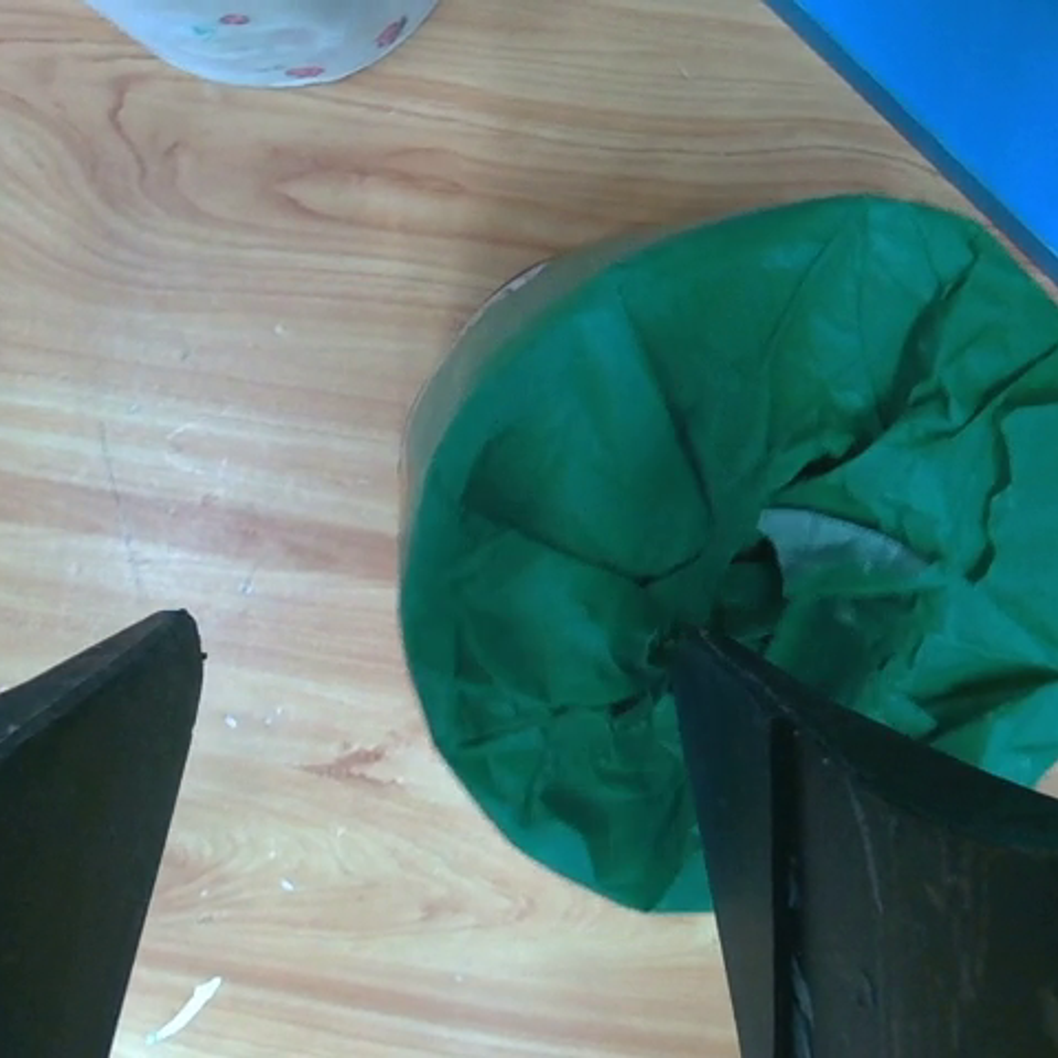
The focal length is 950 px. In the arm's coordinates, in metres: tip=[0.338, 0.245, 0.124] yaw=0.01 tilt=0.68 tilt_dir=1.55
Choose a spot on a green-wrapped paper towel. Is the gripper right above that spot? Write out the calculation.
Green-wrapped paper towel: pixel (770, 430)
Where the gripper would land: (433, 637)
Gap right in the picture ≈ 0.051 m
Gap up in the picture ≈ 0.032 m
Picture right, in the arm's axes = (cos(yaw), sin(yaw)) = (cos(0.01), sin(0.01)) = (1.000, 0.010)
Picture up, in the arm's axes = (-sin(yaw), cos(yaw)) = (-0.010, 1.000)
Move = gap right × picture right + gap up × picture up = 0.051 × (1.000, 0.010) + 0.032 × (-0.010, 1.000) = (0.051, 0.033) m
Goal = tip + move = (0.338, 0.245) + (0.051, 0.033) = (0.389, 0.278) m
Distance to move = √(0.051² + 0.033²) = 0.061 m
Lined up (within 0.02 m)? 0.061 ≥ 0.02, so no
